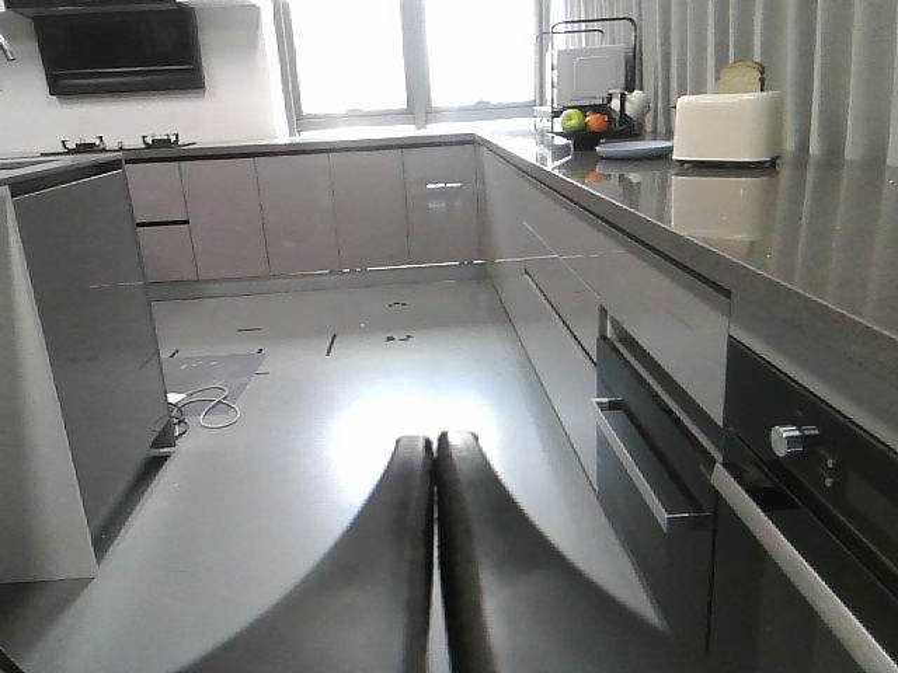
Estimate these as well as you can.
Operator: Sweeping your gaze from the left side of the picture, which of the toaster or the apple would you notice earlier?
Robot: the apple
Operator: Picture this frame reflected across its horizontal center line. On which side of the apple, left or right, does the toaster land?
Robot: right
